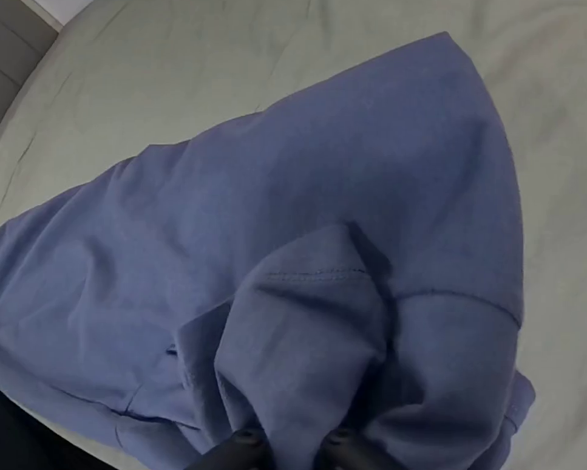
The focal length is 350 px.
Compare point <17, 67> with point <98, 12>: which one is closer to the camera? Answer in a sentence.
Point <17, 67> and point <98, 12> differ in depth, and the closer of them is point <98, 12>.

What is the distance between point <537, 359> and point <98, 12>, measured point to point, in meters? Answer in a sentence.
From point <537, 359> to point <98, 12> it is 1.061 m.

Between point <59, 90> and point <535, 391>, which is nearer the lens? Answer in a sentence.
Comparing point <535, 391> and point <59, 90>, the smaller distance from the camera belongs to point <535, 391>.

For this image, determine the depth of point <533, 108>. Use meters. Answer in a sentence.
The depth of point <533, 108> is 0.151 m.

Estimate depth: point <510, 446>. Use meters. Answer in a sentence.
The camera sees point <510, 446> at a depth of 0.099 m.

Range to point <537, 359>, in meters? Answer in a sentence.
From the viewpoint of this photo, point <537, 359> is 0.109 m away.

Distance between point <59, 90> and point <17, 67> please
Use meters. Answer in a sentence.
The 3D distance between point <59, 90> and point <17, 67> comes to 0.685 m.

